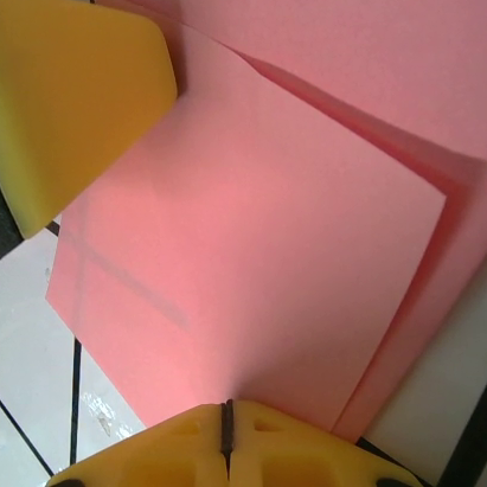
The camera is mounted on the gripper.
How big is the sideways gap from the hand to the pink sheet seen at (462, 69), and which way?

That's 27 mm right.

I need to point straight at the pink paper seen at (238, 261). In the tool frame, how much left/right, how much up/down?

Move 2 mm right and 33 mm up.

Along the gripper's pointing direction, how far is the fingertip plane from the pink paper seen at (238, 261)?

Approx. 9 mm.

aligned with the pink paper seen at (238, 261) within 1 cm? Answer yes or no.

no

